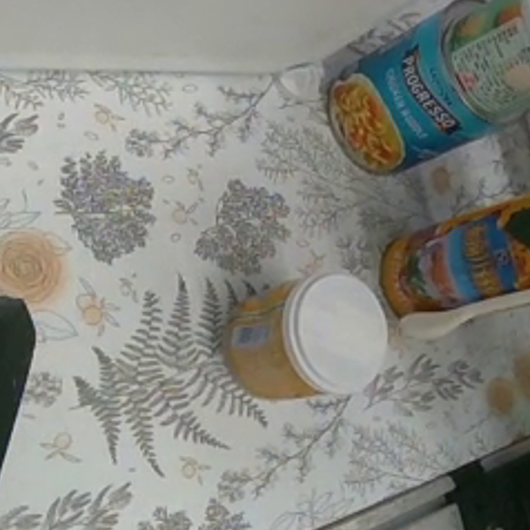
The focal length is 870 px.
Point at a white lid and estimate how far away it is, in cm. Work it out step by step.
Pixel: (332, 324)
Edge pixels: (335, 272), (335, 393)
Apparent span = 393 - 272 = 121 px
Physical span ≈ 6.4 cm
Depth = focal length * physical span / apparent span = 870 * 6.4 / 121 = 46.0 cm
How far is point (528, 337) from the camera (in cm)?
66.1
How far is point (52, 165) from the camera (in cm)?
46.9
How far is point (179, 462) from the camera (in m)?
0.47
